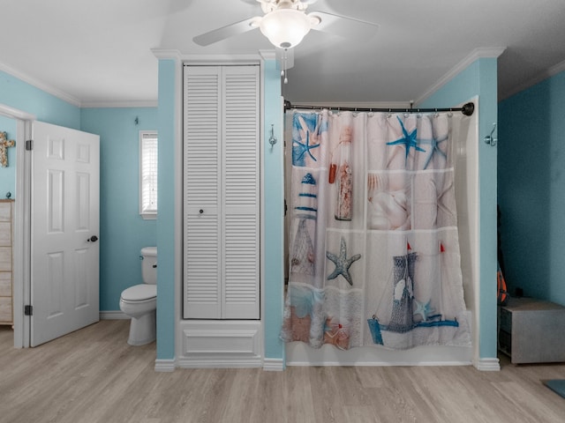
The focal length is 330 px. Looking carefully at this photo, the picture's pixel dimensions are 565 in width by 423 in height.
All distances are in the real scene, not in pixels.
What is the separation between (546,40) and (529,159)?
1.15m

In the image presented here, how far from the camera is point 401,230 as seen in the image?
250 centimetres

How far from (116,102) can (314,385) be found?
11.3 ft

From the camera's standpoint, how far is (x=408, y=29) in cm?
222

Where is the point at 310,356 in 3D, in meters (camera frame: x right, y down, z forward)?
(0.22, 1.13, 2.60)

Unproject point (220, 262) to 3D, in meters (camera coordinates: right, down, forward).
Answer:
(-0.48, 0.39, 2.57)

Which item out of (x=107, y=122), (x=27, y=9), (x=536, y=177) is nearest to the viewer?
(x=27, y=9)

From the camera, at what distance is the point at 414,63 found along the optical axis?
9.02 ft

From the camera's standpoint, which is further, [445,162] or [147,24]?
[445,162]

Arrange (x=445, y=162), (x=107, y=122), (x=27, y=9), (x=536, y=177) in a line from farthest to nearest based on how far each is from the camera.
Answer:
1. (x=107, y=122)
2. (x=536, y=177)
3. (x=445, y=162)
4. (x=27, y=9)

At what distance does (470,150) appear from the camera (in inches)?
103

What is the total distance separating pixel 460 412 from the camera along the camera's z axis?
6.57 feet

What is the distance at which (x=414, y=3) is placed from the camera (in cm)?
194

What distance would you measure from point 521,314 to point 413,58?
85.2 inches

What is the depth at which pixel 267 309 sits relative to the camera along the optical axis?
2547 millimetres

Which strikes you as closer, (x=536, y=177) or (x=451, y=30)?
(x=451, y=30)

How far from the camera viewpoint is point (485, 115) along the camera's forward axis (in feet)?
8.30

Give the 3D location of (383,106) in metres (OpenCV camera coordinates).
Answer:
(1.15, -1.20, 3.82)

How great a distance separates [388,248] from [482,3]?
5.37 feet

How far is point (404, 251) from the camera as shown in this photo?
8.19ft

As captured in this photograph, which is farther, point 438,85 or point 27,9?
point 438,85

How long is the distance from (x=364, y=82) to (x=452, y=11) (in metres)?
1.18

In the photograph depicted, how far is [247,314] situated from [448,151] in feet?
6.49
